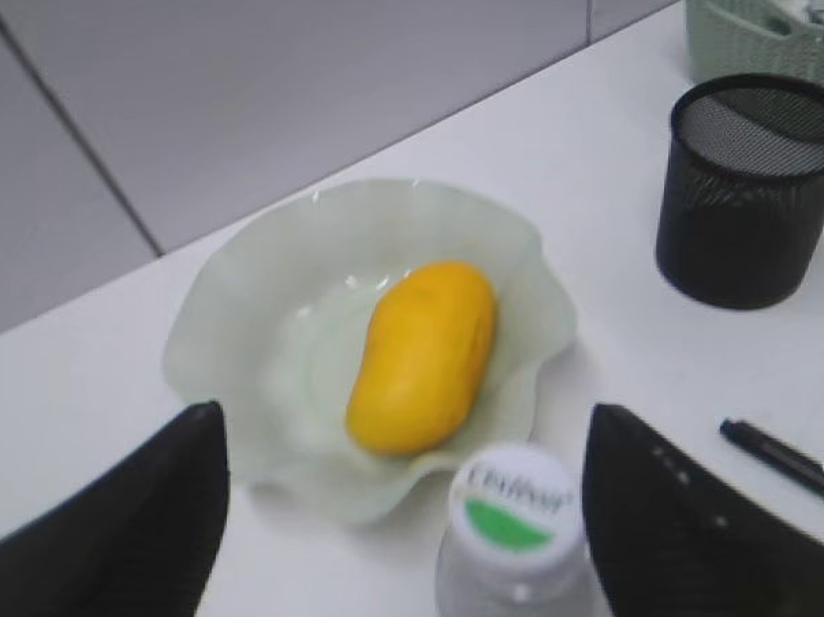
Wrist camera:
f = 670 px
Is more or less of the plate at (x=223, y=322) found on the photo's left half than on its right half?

more

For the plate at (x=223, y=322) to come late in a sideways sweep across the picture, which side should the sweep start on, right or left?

right

